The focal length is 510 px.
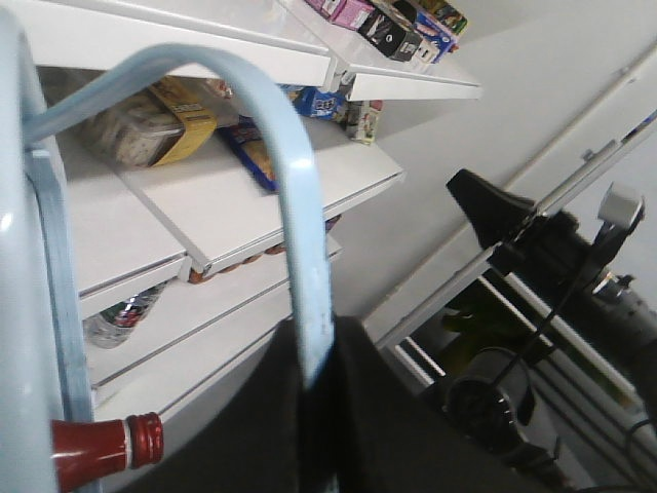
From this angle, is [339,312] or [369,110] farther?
[339,312]

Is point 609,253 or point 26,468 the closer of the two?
point 26,468

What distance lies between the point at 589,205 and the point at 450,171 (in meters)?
0.460

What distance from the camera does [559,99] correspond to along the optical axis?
1.297 meters

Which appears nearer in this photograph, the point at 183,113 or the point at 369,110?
the point at 183,113

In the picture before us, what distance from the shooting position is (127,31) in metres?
0.287

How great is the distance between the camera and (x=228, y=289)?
1101mm

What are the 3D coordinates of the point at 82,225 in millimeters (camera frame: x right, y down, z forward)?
(-262, 3, 569)

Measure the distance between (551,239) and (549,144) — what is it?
99.9 centimetres

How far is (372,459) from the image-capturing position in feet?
0.216

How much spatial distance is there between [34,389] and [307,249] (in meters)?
0.053

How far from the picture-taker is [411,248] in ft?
5.158

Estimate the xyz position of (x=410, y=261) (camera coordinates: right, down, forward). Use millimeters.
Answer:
(293, 122, 1585)

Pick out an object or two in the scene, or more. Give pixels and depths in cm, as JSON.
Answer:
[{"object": "basket wall", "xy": [22, 308], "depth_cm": 9.1}]

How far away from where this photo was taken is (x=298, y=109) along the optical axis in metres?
1.180

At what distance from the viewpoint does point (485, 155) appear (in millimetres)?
1410

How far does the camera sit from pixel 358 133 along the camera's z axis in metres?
1.269

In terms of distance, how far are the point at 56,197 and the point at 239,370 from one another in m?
1.356
